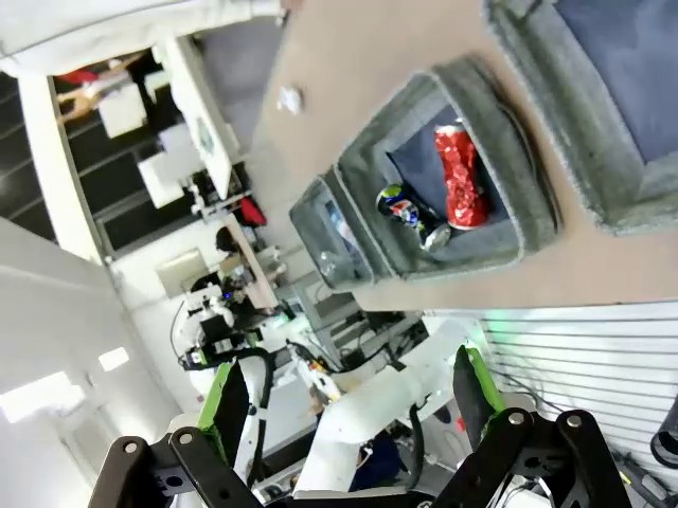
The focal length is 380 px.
**Would the surface at (461, 242) be more than 40 cm from the camera in this shot? Reply YES or NO.**
YES.

**Would the surface at (57, 191) be more than 600 cm from the camera in this shot? Reply YES or NO.**
NO.

**Would the surface at (339, 50) be more than 100 cm from the camera in this shot? Reply YES or NO.**
NO.

**Would the surface at (445, 152) be more than 59 cm from the camera in this shot? Reply YES or NO.**
NO.

**Would the surface at (52, 341) be more than 400 cm from the camera in this shot? Reply YES or NO.**
NO.

**Would the surface at (639, 312) be more than 30 cm from the camera in this shot? Reply YES or NO.**
YES.

